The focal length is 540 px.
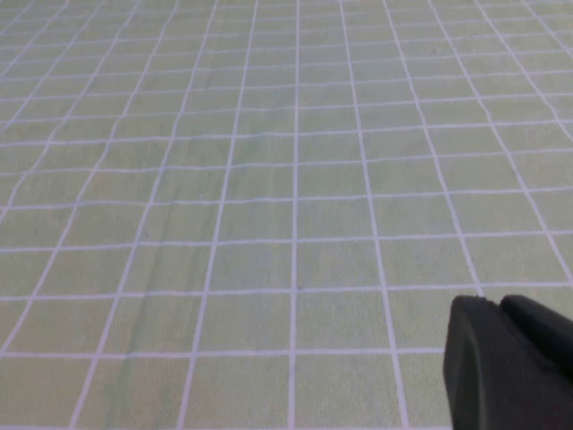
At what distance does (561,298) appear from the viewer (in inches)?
10.86

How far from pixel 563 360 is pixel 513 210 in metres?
0.266

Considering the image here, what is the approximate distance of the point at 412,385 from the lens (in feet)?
0.799

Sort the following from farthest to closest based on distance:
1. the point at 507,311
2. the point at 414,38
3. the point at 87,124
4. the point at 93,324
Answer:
the point at 414,38, the point at 87,124, the point at 93,324, the point at 507,311

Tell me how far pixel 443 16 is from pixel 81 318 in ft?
1.523

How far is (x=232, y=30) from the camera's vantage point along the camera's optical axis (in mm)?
564

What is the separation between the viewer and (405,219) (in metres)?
0.328

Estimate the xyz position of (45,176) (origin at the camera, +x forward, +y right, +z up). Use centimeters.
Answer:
(38.4, -16.7, 3.5)

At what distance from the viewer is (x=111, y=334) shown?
0.275m

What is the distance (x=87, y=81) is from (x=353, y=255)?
32.2cm

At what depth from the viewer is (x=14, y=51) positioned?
55.5cm

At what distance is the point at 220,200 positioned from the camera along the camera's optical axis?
13.91 inches

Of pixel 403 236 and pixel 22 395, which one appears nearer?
pixel 22 395

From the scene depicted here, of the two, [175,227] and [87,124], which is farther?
[87,124]

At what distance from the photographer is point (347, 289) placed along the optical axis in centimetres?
28.8

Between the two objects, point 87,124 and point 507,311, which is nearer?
point 507,311

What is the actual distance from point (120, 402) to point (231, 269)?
9.2 cm

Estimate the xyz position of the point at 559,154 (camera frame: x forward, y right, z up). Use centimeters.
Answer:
(36.8, 18.5, 4.9)

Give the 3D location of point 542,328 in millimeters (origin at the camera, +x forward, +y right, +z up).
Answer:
(90, 42, -17)

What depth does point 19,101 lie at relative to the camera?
47.2 centimetres

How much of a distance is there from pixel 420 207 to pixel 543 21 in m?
0.321

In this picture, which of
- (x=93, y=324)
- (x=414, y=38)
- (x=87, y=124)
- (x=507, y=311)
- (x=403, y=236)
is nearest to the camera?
(x=507, y=311)

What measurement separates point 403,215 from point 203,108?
0.658ft
